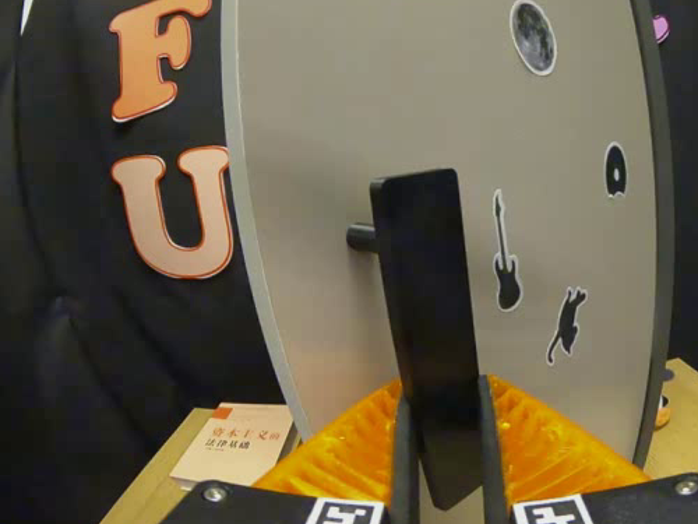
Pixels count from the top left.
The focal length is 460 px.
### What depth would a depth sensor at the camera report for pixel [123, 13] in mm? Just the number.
777

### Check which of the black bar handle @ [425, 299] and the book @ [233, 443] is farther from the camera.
book

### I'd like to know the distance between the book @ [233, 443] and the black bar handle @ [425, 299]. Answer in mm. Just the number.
624

